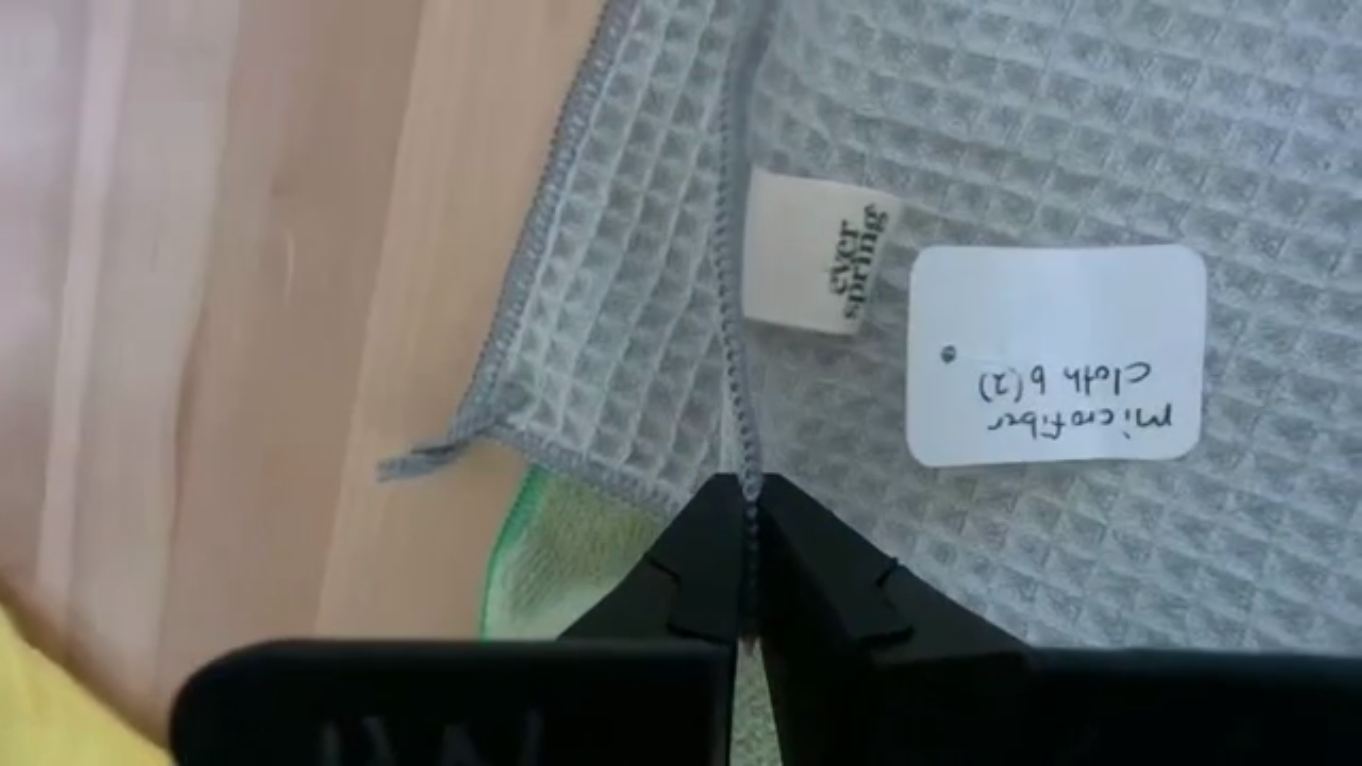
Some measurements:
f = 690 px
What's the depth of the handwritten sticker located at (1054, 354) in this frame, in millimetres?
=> Approx. 110 mm.
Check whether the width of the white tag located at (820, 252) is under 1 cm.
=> Nope.
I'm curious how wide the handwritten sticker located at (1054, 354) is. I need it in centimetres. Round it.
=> Approx. 4 cm.
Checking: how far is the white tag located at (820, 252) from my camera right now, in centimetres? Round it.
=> Approx. 12 cm.
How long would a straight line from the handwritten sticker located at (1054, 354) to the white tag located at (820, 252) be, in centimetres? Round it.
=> Approx. 4 cm.
